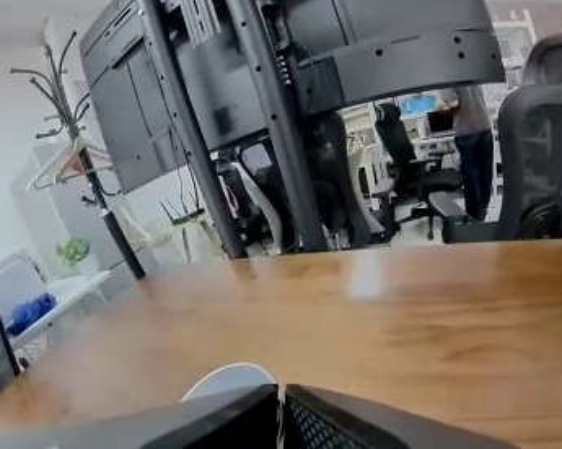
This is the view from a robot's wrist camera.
the spot at x=507, y=222 distance from viewpoint - 487 millimeters.
farther of the spot at x=113, y=96 and the spot at x=162, y=56 - The spot at x=113, y=96.
the spot at x=383, y=282 depth value - 307 millimeters.
the spot at x=372, y=218 depth value - 1061 millimeters.
range to the spot at x=326, y=423 - 66 millimeters.
the spot at x=326, y=423 to the spot at x=383, y=282 dist - 271 millimeters.
